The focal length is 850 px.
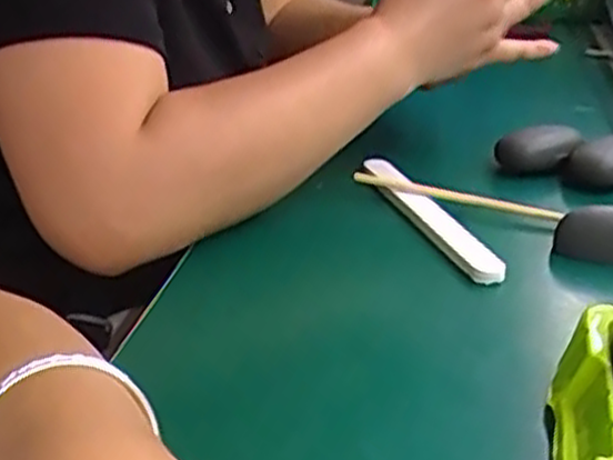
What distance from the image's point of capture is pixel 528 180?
594 mm

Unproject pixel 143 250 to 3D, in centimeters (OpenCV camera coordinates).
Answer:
(-8.8, 1.1, 45.4)

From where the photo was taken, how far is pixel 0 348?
310mm

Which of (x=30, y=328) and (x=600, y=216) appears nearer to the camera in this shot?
(x=30, y=328)

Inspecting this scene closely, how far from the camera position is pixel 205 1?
624 mm

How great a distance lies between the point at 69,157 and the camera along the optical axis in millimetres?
432

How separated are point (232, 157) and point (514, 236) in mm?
183

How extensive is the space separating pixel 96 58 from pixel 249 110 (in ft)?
0.29

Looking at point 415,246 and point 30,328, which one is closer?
point 30,328

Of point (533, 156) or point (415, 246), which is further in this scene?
point (533, 156)

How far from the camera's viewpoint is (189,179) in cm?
44.6

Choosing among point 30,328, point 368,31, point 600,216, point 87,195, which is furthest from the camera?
point 368,31

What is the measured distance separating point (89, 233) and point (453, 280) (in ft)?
0.66

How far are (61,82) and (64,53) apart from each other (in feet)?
0.05

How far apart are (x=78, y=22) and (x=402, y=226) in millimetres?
228

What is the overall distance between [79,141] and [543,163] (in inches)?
12.81

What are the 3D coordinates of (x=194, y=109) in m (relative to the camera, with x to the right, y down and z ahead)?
(-0.060, -0.065, 0.457)

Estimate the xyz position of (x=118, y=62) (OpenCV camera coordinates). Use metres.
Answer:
(-0.099, -0.088, 0.444)

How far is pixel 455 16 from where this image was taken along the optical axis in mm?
500

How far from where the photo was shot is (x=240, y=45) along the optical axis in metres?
0.67

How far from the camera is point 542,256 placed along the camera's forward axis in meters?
0.49

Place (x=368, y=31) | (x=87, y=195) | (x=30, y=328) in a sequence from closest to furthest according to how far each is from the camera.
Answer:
1. (x=30, y=328)
2. (x=87, y=195)
3. (x=368, y=31)

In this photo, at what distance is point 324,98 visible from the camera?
501 mm
